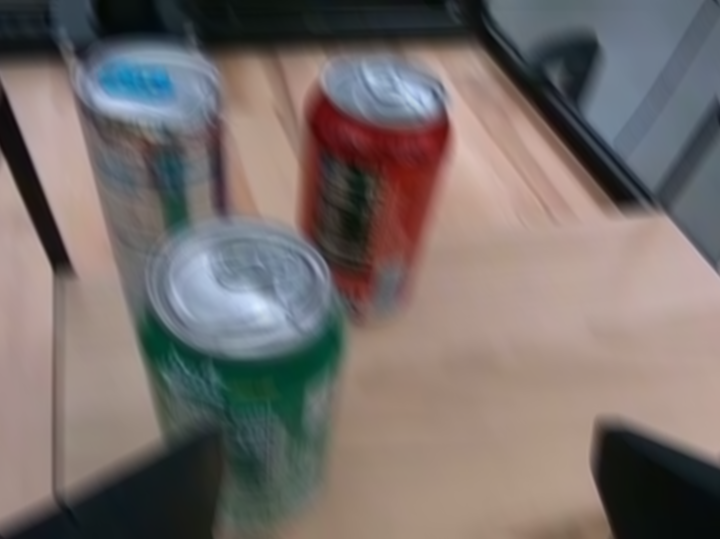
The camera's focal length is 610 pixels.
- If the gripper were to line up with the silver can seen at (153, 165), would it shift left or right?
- left
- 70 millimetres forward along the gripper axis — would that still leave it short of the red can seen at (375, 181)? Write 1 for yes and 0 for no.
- 1
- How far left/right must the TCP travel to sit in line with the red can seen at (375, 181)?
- left by 5 millimetres
